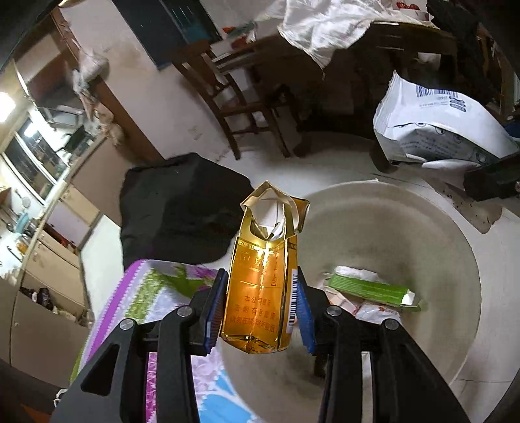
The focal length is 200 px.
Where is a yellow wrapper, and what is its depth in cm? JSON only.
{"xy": [260, 304], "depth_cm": 9.8}
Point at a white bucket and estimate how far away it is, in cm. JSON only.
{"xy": [382, 228], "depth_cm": 20.5}
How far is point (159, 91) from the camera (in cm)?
100.3
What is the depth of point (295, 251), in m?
0.108
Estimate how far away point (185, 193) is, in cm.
94.4
